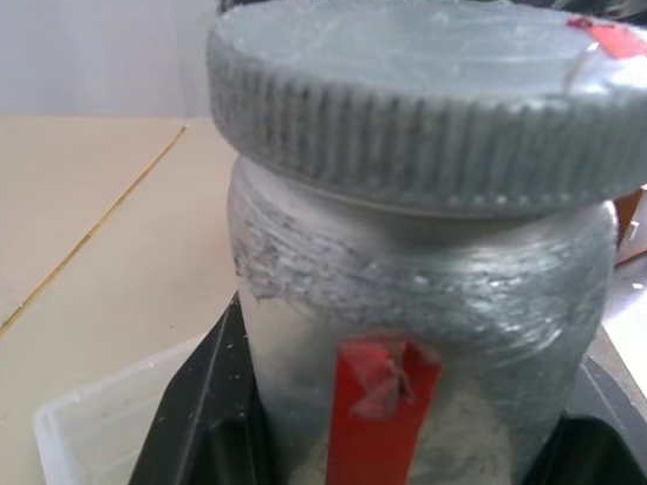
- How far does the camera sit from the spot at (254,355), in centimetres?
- About 6.0 cm from the camera.
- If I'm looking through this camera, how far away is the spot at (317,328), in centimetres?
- Maybe 5.5 cm.
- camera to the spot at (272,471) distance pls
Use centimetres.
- 6.6 cm.
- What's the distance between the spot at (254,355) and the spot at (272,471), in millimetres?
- Looks like 20 mm.
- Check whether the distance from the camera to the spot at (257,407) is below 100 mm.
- Yes
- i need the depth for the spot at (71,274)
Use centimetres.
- 34.2 cm.
